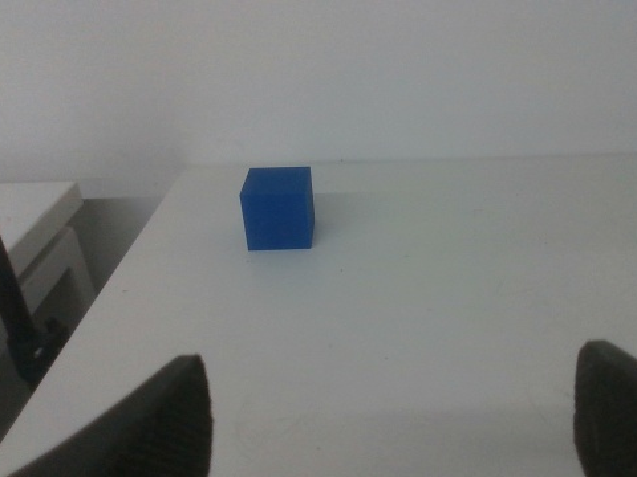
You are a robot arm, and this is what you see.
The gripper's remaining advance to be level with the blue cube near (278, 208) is 0.35 metres.
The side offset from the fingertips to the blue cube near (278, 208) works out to 0.08 metres to the left.
